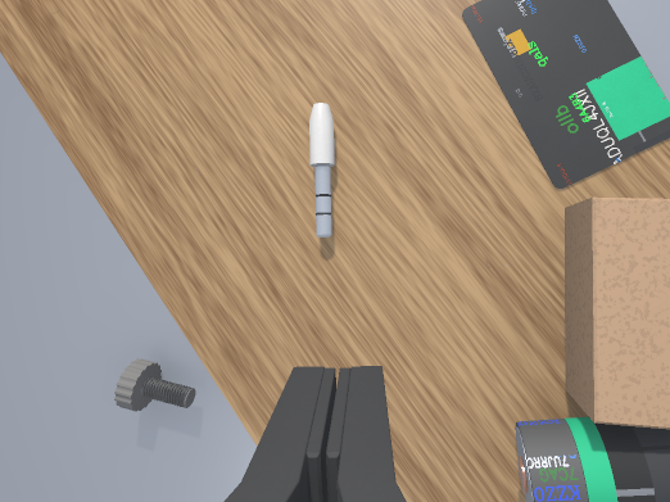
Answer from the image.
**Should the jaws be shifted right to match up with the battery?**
yep

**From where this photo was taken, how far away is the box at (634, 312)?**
approx. 14.5 cm

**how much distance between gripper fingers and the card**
approx. 15.9 cm

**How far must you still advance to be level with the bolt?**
approx. 8.5 cm

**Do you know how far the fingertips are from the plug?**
approx. 11.6 cm

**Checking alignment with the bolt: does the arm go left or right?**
left

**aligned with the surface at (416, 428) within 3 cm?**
nope

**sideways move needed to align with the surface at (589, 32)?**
9.2 cm right

